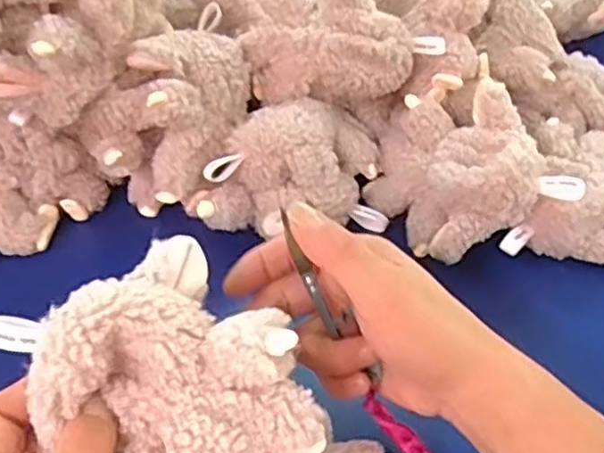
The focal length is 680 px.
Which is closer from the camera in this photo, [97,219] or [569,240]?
[569,240]

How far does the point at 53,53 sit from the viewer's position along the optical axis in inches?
16.21

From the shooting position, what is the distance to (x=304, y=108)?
0.486 meters

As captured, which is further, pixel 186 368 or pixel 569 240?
pixel 569 240

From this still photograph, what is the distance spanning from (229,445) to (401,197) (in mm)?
264

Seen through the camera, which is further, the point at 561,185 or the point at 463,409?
the point at 561,185

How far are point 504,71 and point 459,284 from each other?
192 mm

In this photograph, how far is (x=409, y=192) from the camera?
0.494 meters

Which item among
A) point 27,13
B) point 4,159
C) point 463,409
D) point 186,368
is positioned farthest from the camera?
point 4,159

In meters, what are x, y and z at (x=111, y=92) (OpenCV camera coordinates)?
(-0.130, -0.092, 0.464)

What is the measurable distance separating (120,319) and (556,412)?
0.201 metres

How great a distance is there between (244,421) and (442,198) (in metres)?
0.246

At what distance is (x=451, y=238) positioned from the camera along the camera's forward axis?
1.502 feet

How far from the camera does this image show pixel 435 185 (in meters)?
0.475

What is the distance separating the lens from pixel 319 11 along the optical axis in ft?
1.609

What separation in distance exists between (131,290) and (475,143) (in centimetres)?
27.9

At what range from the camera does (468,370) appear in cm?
31.6

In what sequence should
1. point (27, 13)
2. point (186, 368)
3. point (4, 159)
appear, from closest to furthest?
point (186, 368) → point (27, 13) → point (4, 159)

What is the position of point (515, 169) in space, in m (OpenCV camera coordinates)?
(0.138, -0.037, 0.438)

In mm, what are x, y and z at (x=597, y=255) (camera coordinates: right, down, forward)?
(206, 20, 472)

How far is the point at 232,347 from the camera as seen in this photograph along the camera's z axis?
28.6cm

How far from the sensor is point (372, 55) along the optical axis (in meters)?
0.483

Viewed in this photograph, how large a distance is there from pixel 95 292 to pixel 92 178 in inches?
10.25
